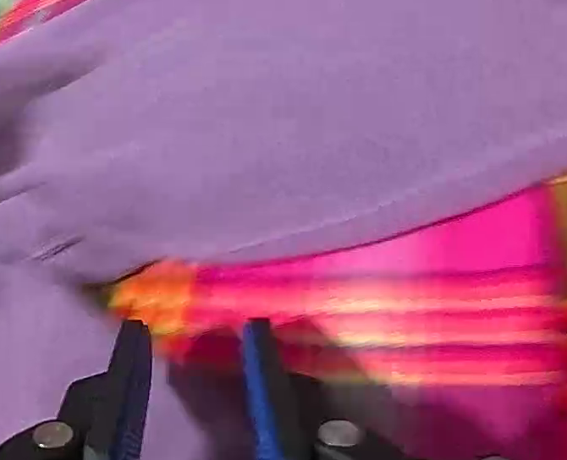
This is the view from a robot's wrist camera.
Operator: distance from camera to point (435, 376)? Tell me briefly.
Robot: 11.2 cm.
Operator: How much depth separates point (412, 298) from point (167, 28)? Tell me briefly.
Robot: Just about 10.4 cm.
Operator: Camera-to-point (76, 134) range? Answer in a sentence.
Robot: It's about 20.4 cm away.
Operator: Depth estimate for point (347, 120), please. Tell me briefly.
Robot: 15.6 cm, roughly.
